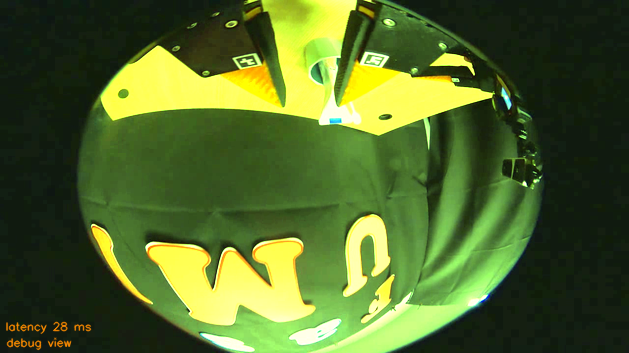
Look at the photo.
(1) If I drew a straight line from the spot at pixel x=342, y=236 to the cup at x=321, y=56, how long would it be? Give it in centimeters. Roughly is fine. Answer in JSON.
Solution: {"result_cm": 43}
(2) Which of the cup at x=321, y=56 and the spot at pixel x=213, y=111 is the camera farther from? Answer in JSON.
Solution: {"result": "spot at pixel x=213, y=111"}
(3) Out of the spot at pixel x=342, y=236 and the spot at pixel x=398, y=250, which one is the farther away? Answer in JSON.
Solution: {"result": "spot at pixel x=398, y=250"}
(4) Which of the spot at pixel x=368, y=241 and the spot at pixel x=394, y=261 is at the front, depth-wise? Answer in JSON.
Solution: {"result": "spot at pixel x=368, y=241"}
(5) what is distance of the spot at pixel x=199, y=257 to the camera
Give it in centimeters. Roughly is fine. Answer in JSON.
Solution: {"result_cm": 18}
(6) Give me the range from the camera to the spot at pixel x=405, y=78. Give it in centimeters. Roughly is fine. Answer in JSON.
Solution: {"result_cm": 24}
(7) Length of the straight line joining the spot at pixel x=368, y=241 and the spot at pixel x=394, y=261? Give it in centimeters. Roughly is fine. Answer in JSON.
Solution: {"result_cm": 26}
